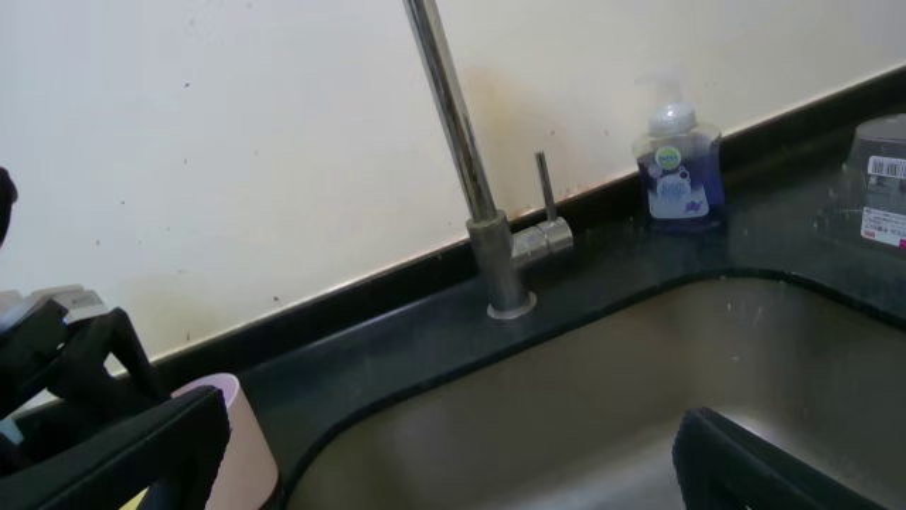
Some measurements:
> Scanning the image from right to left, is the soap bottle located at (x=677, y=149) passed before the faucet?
yes
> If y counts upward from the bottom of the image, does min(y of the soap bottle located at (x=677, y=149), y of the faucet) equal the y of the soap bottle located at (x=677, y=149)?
no
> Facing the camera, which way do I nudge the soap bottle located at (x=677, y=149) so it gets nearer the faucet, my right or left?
right
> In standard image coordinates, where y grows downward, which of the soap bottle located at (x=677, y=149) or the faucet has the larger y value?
the faucet
